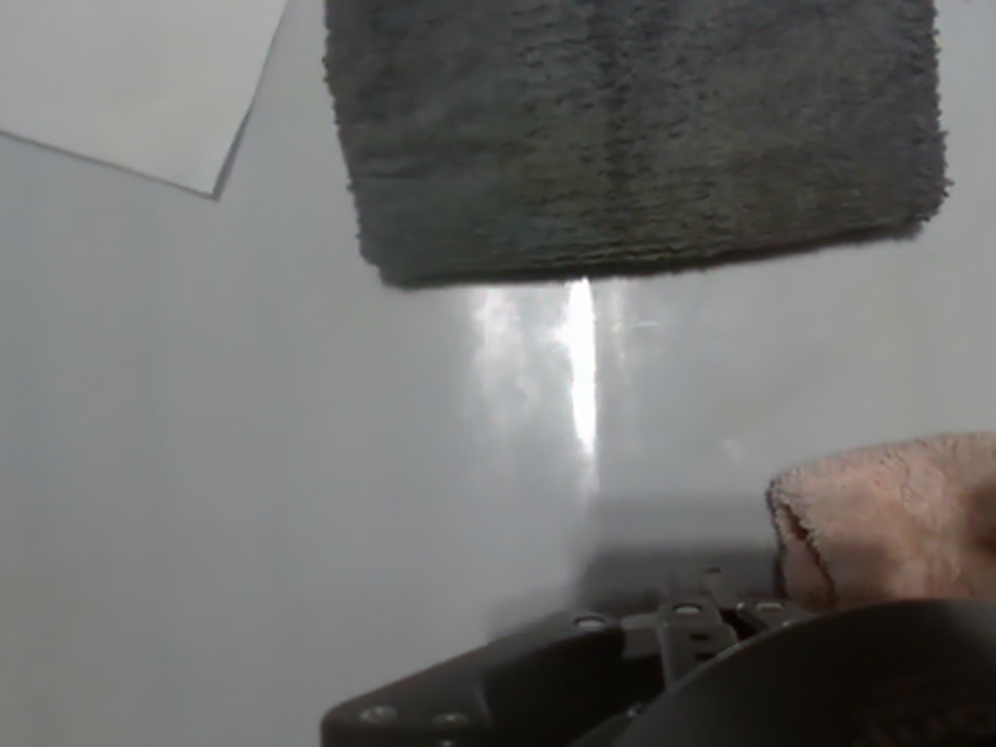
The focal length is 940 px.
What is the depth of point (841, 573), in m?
0.289
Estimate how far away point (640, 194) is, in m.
0.297
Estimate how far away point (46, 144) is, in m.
0.346
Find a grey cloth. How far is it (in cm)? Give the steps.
Position in the image: (588, 135)
Edge pixels: (341, 143), (943, 143)
Apparent span = 943 - 341 = 602 px
Physical span ≈ 18.7 cm
Distance from the camera = focal length · physical span / apparent span = 940 · 18.7 / 602 = 29.2 cm
